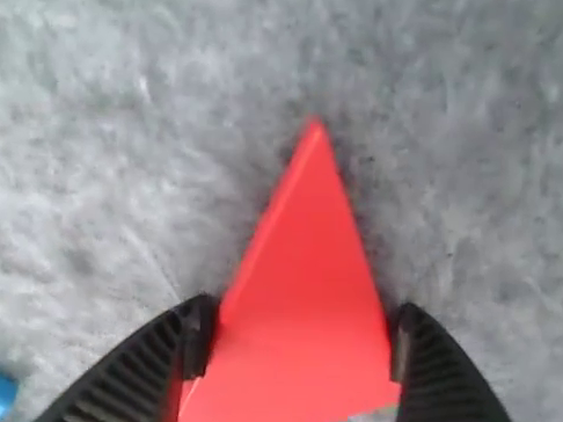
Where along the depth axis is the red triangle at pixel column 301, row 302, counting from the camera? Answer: Approximately 11 centimeters.
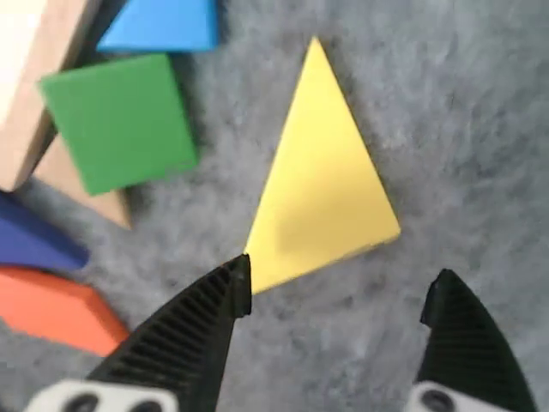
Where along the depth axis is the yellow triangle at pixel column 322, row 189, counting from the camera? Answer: Approximately 13 centimeters.
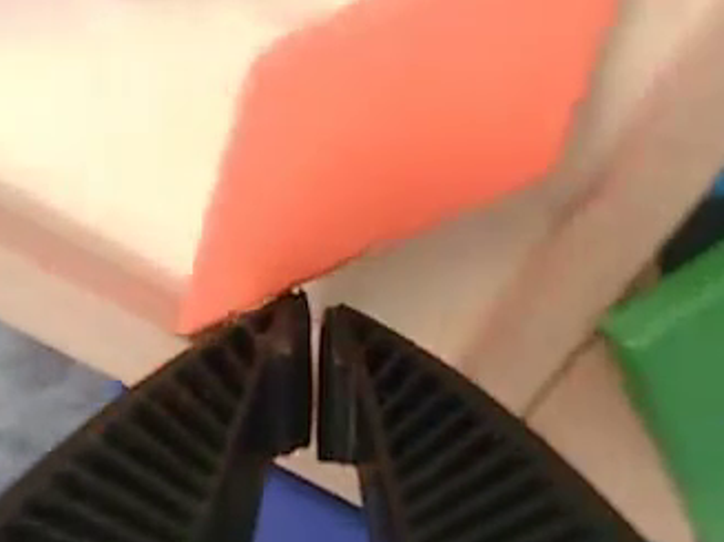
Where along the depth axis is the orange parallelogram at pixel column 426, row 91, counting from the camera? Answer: Approximately 11 centimeters.
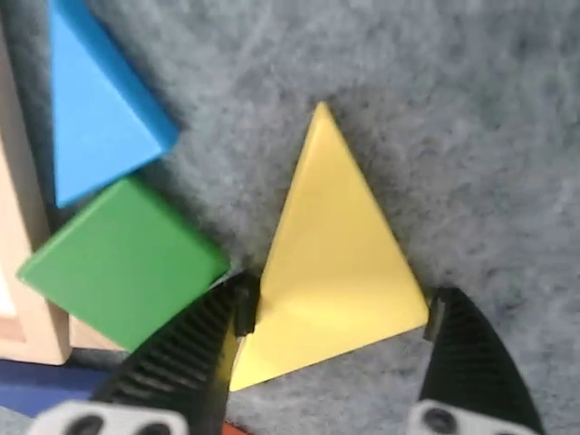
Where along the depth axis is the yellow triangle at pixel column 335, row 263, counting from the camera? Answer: Approximately 10 centimeters.
